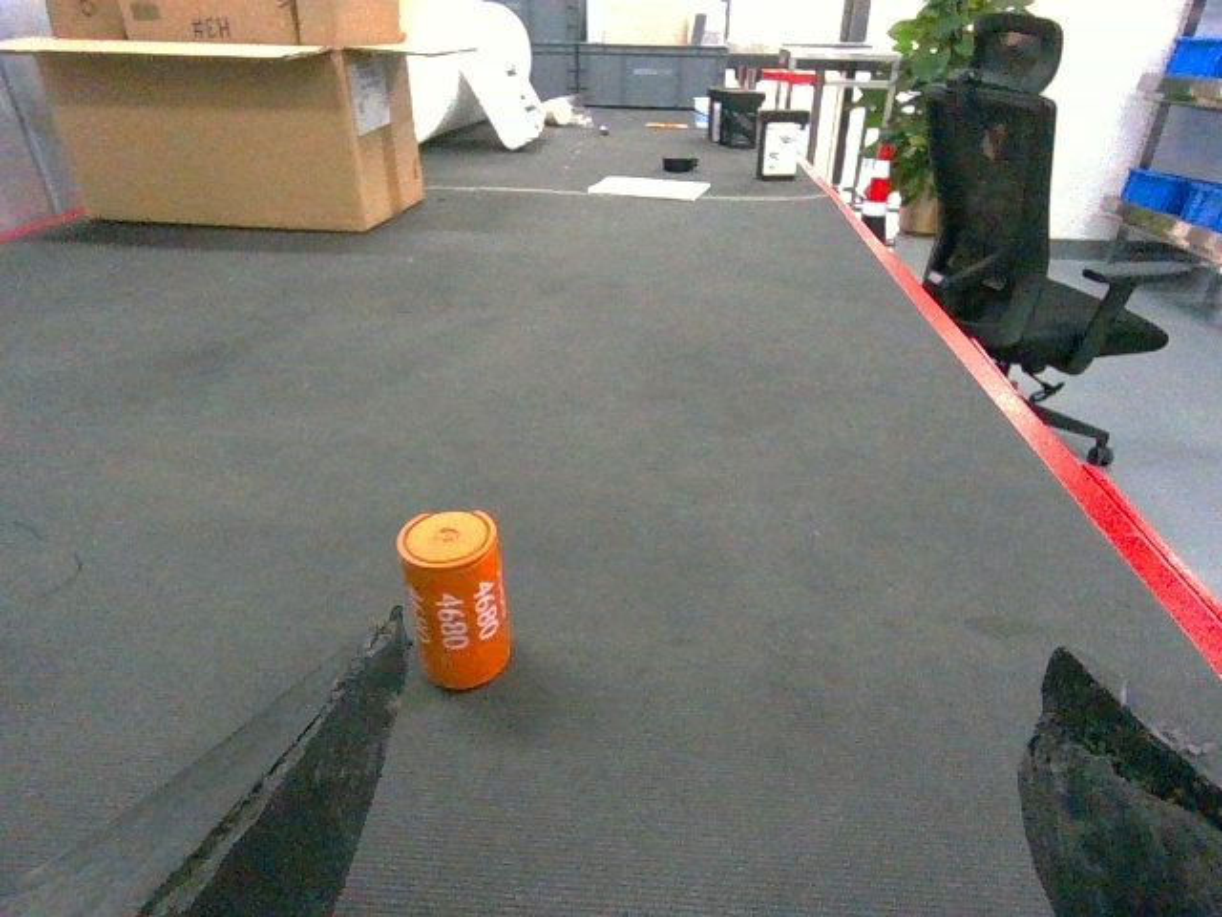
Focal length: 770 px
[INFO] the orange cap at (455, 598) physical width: 4 centimeters
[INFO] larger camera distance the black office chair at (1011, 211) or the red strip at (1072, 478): The black office chair
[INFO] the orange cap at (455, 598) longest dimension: 9 centimeters
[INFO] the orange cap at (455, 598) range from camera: 35 centimeters
